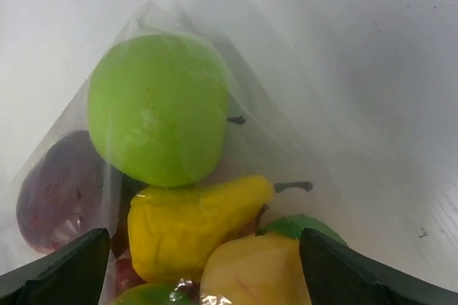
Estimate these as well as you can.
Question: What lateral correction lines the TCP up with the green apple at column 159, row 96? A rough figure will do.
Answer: Left by 19 mm.

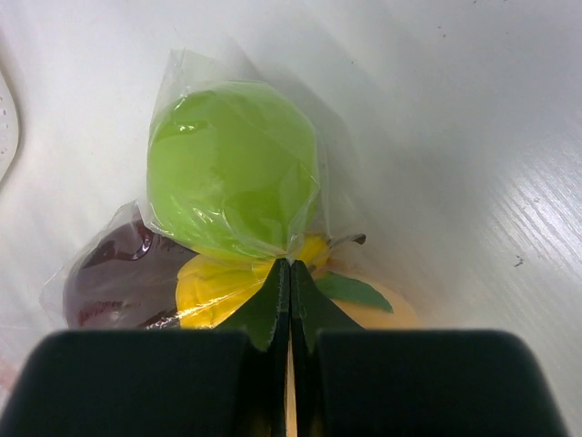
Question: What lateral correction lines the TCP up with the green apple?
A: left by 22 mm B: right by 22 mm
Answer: A

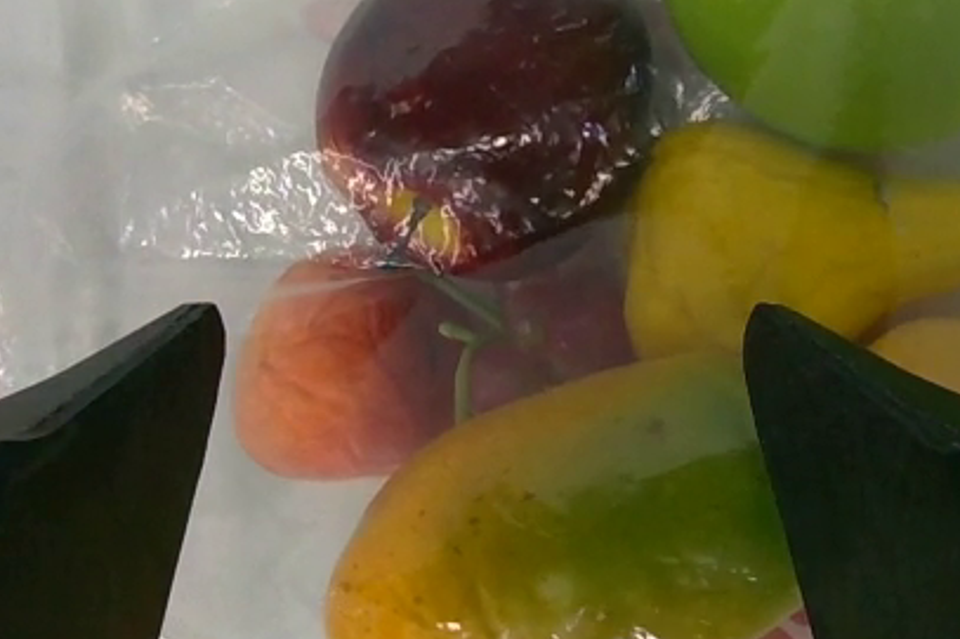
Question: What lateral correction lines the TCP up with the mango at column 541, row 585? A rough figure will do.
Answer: Right by 10 mm.

